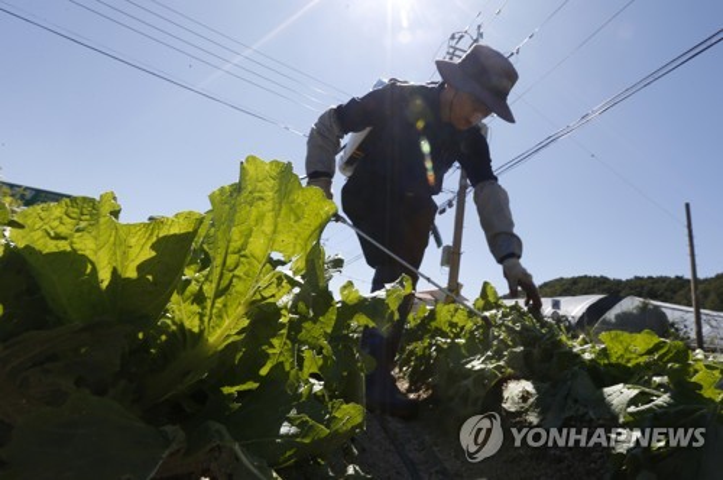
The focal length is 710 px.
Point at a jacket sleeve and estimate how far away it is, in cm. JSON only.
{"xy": [498, 220], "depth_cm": 291.0}
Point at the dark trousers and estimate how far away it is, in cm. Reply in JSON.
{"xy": [399, 240], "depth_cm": 268.6}
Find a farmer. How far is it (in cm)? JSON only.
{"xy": [417, 178], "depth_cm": 278.8}
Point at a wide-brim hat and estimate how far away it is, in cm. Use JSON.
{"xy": [483, 77], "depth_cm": 290.0}
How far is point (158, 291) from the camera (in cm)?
122.2
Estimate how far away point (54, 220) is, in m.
1.198
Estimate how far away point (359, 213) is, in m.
2.789
